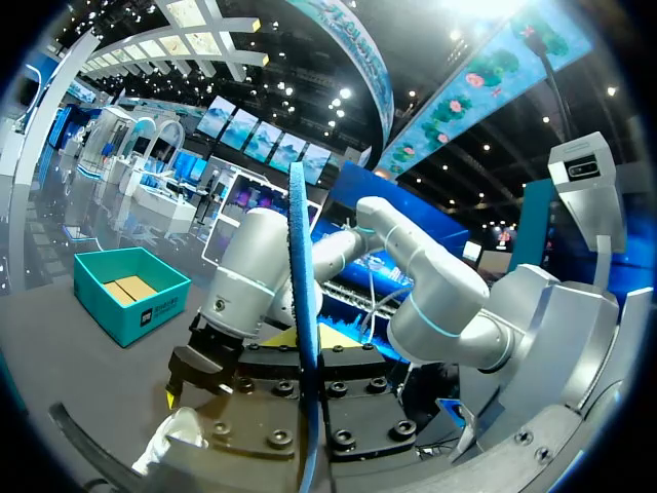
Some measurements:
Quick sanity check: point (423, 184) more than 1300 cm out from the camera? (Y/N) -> N
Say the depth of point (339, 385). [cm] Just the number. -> 7
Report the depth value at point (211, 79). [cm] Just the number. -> 474
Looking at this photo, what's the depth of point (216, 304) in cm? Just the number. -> 26
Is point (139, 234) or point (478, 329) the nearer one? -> point (478, 329)
